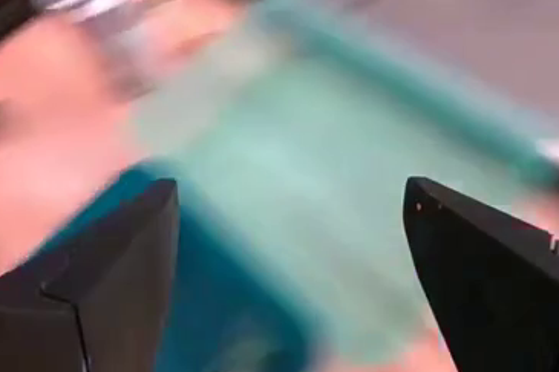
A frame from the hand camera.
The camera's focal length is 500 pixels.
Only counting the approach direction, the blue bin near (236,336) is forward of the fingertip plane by 164mm.
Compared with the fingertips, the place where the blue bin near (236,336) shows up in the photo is lower.
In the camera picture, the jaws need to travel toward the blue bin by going down.
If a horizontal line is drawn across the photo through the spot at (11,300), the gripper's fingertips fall above it.
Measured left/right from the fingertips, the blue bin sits 21mm left.
